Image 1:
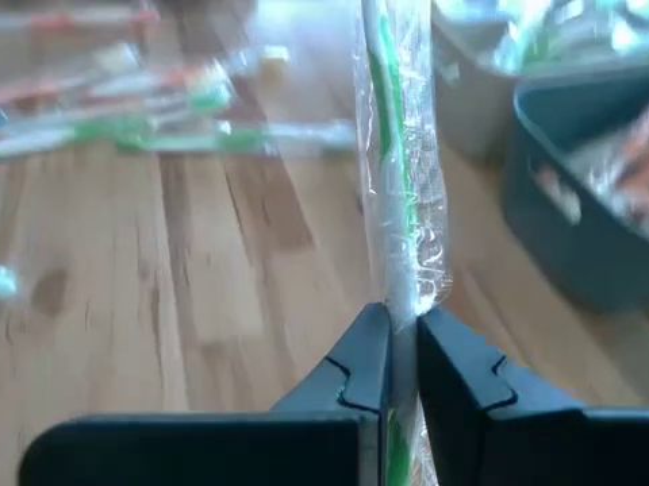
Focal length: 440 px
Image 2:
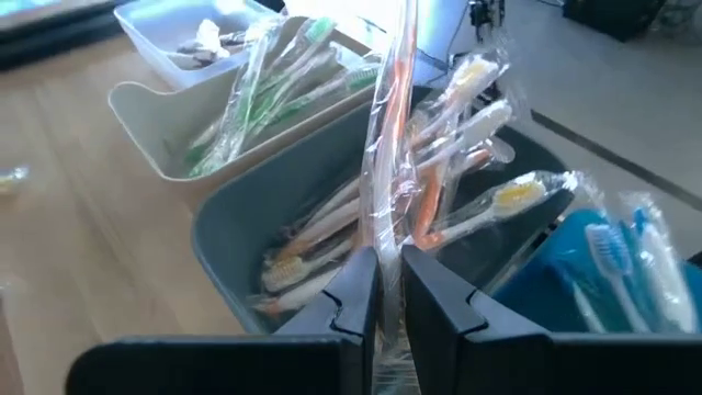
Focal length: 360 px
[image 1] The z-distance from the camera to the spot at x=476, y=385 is 63 mm.
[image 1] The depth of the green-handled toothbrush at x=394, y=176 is 103 mm.
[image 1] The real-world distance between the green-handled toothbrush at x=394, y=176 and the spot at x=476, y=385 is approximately 55 mm.
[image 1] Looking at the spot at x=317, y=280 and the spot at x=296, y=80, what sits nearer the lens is the spot at x=317, y=280.
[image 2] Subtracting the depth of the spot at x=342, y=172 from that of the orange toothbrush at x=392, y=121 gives -113 mm.
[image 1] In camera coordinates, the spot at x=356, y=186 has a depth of 323 mm.
